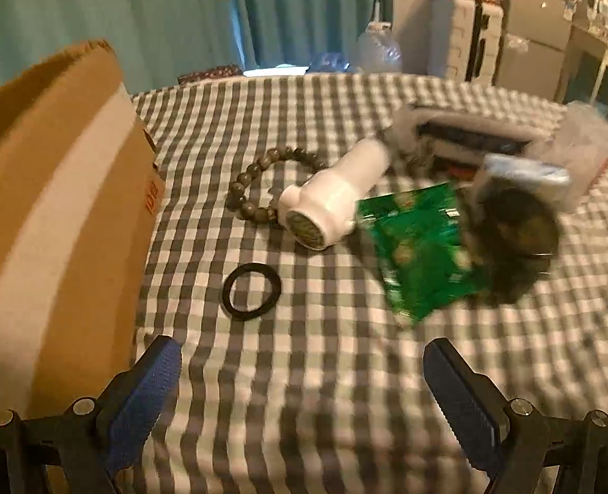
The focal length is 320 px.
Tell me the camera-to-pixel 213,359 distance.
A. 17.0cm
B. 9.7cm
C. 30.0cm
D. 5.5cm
A.
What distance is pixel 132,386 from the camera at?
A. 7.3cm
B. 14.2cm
A.
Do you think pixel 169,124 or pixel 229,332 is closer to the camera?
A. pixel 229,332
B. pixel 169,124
A.
